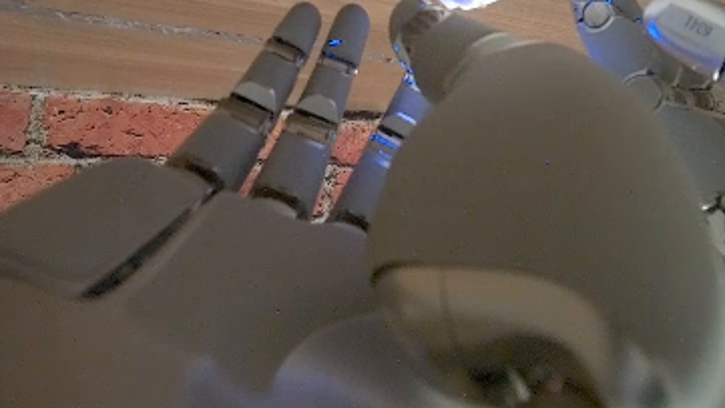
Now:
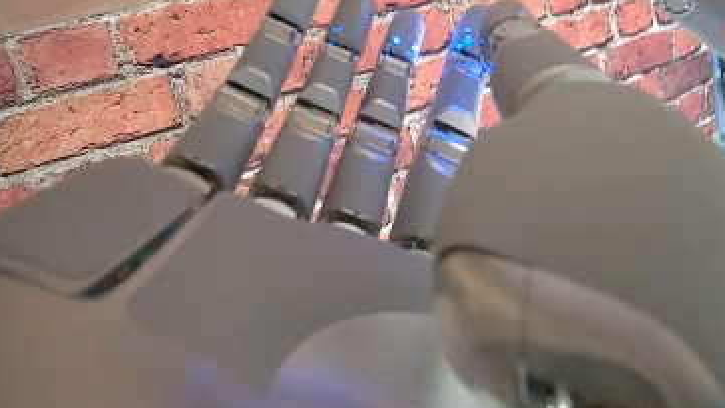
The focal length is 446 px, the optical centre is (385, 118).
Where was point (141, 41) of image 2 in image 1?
[62, 124]
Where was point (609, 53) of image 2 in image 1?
hidden
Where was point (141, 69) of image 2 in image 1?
[49, 152]
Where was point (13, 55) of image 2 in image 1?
out of view
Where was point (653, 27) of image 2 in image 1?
hidden
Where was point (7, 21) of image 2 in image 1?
out of view
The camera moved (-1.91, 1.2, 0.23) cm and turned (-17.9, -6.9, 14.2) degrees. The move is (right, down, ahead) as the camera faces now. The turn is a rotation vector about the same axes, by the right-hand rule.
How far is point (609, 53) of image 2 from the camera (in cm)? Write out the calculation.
Match in image 1: hidden, so can't triangulate
Depth: about 80.8 cm
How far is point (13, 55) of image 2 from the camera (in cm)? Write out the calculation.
Match in image 1: out of view, so can't triangulate
Depth: about 47.4 cm
